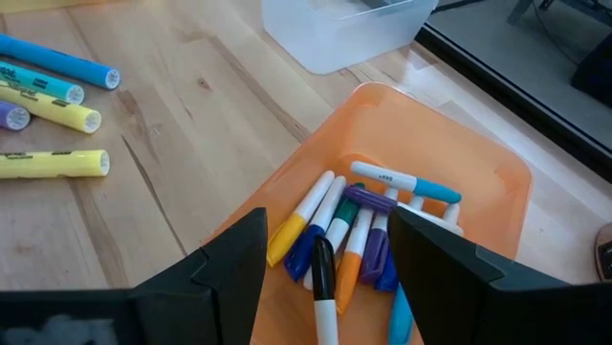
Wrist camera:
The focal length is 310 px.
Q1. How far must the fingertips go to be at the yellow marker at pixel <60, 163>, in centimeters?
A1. 20.5 cm.

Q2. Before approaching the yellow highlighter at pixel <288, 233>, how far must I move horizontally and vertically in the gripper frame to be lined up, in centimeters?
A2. Left: 2.2 cm, down: 5.4 cm.

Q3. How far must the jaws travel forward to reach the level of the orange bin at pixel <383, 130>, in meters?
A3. 0.149 m.

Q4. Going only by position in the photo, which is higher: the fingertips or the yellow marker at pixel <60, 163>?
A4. The yellow marker at pixel <60, 163>.

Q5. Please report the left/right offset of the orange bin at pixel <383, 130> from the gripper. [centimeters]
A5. Right: 5.2 cm.

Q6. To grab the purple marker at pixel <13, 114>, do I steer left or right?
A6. Left.

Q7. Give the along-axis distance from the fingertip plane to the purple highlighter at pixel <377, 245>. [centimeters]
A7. 8.4 cm.

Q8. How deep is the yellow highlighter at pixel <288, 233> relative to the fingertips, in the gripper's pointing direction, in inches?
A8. 3.3 in.

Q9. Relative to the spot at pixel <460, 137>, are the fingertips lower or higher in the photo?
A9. Lower.

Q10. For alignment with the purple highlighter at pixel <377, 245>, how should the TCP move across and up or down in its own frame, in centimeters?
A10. Right: 3.8 cm, down: 6.5 cm.

